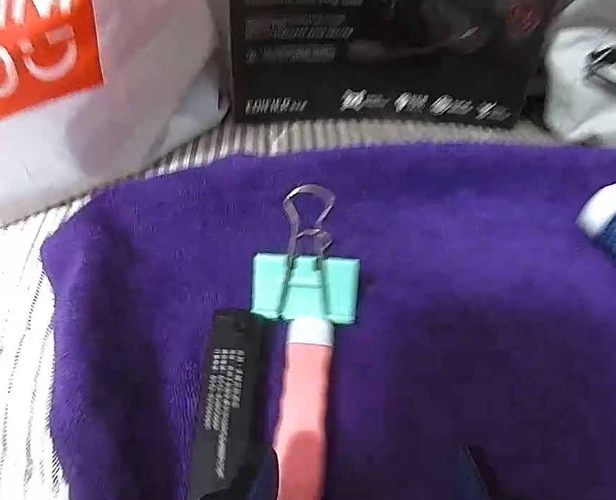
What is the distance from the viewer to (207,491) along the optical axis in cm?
12.1

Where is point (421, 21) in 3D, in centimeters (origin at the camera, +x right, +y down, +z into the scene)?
(6.5, -14.9, 24.5)

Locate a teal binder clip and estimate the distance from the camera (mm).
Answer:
(304, 286), 174 mm

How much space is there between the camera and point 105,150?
0.226 metres

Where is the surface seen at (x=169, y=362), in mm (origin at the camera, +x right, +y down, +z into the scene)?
(-56, 42, 164)

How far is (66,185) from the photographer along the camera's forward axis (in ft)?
0.751

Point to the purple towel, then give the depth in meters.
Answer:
(443, 291), 0.189 meters

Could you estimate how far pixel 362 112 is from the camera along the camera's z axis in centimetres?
29.5

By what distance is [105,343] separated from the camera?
14.8cm

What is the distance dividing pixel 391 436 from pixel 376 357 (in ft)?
0.109

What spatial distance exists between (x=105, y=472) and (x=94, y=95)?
0.559ft

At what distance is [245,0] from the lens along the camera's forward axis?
0.230 m

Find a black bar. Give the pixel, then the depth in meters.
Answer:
[224, 406], 0.141 meters

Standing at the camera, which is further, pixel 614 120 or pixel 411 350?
pixel 614 120

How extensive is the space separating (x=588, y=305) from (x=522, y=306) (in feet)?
0.131

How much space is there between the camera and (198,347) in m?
0.169

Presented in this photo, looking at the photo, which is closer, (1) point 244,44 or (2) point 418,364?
(2) point 418,364

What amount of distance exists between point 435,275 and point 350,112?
0.495 ft

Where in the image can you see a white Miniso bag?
(23, 33)

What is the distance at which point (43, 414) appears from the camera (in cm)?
15.5
